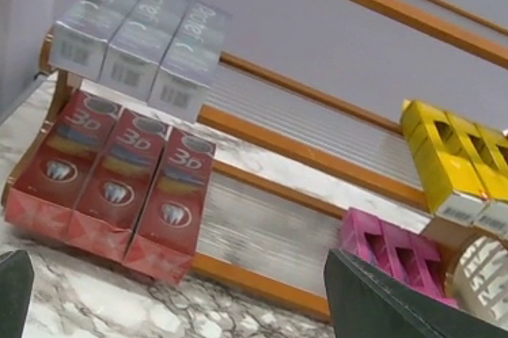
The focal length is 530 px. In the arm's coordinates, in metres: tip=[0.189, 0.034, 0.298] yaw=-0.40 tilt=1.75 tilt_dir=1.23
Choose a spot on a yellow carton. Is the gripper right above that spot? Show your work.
Yellow carton: pixel (455, 193)
Going straight down, the gripper lands: below the picture
Gap right in the picture ≈ 0.276 m
Gap up in the picture ≈ 0.249 m
Picture right, in the arm's axes = (cos(yaw), sin(yaw)) = (cos(-0.40), sin(-0.40)) = (0.921, -0.389)
Picture up, in the arm's axes = (-sin(yaw), cos(yaw)) = (0.389, 0.921)
Move = gap right × picture right + gap up × picture up = 0.276 × (0.921, -0.389) + 0.249 × (0.389, 0.921) = (0.351, 0.122) m
Target = tip + move = (0.189, 0.034) + (0.351, 0.122) = (0.540, 0.156) m
Length of the move = √(0.351² + 0.122²) = 0.372 m
Lined up (within 0.02 m)? 0.372 ≥ 0.02, so no
